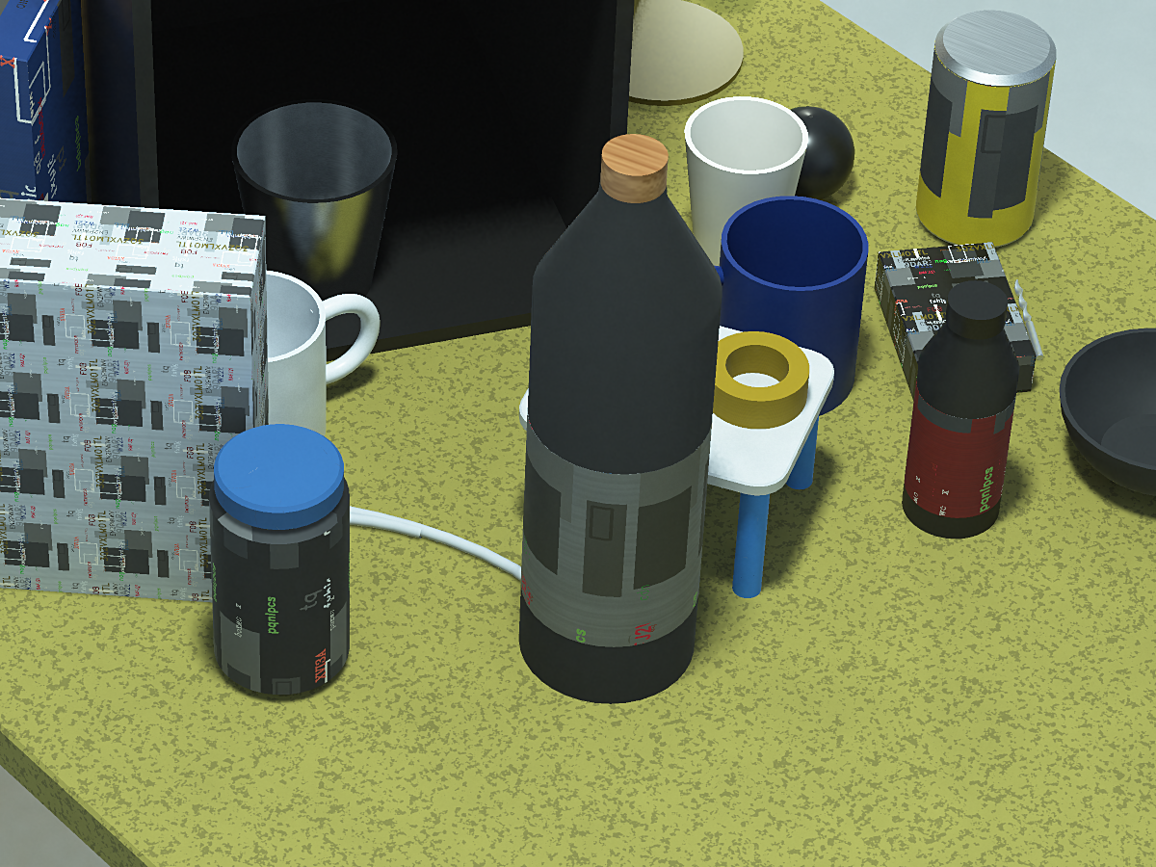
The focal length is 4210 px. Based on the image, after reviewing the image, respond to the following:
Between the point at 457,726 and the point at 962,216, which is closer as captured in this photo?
the point at 457,726

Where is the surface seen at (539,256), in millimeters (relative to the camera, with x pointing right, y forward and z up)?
(-21, 2306, 97)

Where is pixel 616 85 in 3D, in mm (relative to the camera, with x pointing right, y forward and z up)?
(20, 2182, 181)

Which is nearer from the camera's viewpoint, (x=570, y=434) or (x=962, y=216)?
(x=570, y=434)

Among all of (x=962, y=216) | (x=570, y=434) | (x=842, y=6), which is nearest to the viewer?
(x=570, y=434)

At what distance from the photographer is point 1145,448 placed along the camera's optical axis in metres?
2.217

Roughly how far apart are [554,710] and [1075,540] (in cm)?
29.8

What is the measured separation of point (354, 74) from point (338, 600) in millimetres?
477

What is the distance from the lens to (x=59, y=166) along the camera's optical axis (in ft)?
7.301

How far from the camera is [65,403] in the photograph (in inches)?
79.79

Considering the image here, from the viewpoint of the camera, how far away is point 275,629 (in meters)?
2.029

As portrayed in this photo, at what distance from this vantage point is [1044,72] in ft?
7.433

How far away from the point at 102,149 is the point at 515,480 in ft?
0.932

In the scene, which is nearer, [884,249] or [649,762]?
[649,762]

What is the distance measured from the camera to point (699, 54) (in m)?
2.454

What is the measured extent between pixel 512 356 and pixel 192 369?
29.3 centimetres

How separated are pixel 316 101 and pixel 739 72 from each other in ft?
1.003

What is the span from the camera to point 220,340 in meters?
1.993

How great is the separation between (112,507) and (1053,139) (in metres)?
1.640

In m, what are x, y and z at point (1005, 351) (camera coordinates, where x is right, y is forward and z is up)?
(0.213, 2.103, 0.041)

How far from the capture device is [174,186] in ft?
7.675

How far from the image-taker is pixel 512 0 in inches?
92.61

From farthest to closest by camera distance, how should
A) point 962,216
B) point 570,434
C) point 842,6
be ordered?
point 842,6, point 962,216, point 570,434
